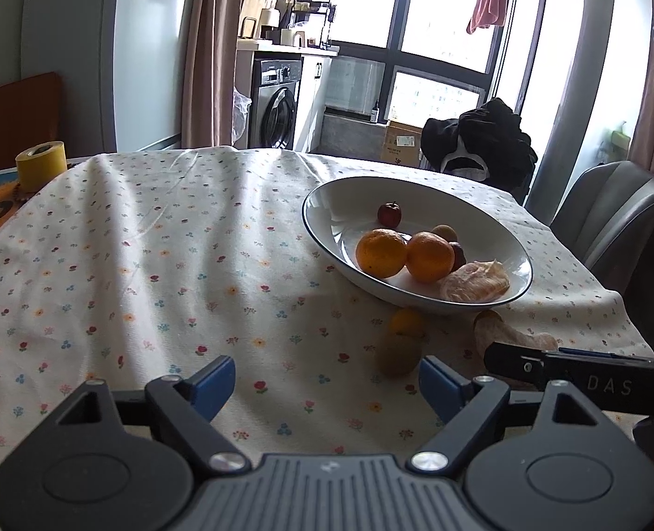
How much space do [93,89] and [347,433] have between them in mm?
1030

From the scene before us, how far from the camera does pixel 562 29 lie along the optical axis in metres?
1.080

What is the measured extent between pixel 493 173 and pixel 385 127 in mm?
1648

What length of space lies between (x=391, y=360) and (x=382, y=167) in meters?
0.396

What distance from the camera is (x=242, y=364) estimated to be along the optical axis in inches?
7.60

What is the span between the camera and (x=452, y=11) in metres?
2.024

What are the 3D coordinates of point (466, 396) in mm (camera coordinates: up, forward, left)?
(-40, 96, -44)

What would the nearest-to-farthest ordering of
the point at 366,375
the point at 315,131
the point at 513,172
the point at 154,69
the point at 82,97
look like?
1. the point at 366,375
2. the point at 82,97
3. the point at 154,69
4. the point at 513,172
5. the point at 315,131

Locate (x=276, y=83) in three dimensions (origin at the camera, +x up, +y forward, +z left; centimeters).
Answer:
(97.3, 165.0, 26.9)

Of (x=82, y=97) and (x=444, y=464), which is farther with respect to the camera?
(x=82, y=97)

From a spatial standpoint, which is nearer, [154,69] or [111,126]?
[111,126]

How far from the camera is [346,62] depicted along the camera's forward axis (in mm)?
2534

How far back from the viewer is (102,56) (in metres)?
0.653

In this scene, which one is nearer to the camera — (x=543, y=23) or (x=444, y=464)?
(x=444, y=464)

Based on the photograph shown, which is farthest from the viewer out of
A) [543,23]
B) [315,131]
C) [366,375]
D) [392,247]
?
[315,131]

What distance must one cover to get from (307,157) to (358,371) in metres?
0.385

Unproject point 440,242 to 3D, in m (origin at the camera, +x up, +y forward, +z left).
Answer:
(0.018, 0.264, -0.090)

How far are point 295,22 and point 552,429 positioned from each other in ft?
9.810

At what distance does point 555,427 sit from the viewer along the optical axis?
6.0cm

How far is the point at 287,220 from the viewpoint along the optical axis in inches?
13.37

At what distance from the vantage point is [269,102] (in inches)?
65.10

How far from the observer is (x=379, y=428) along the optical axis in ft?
0.563

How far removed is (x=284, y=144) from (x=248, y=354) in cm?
199.9
